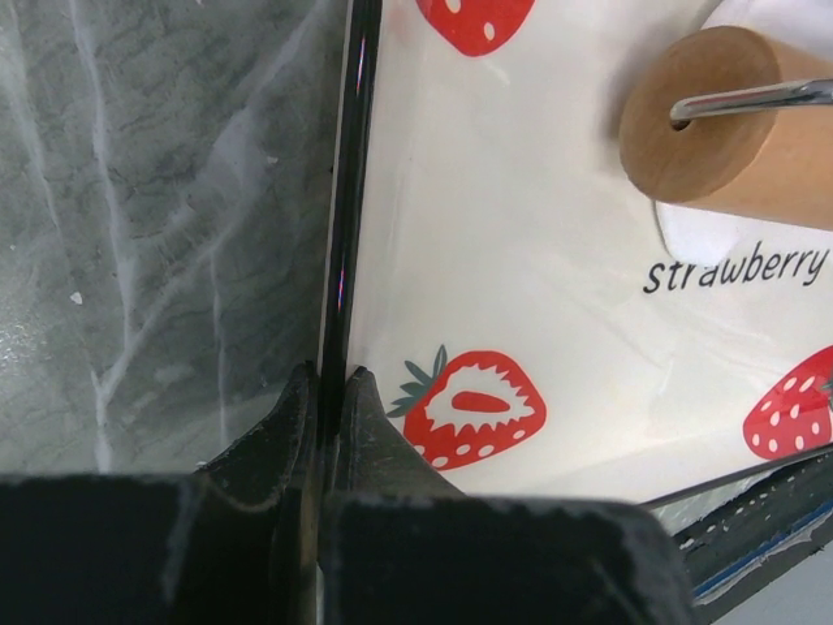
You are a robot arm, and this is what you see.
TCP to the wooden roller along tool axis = 2.7 cm.
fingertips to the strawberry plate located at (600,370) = 10.3 cm.
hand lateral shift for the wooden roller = Right 10.7 cm.
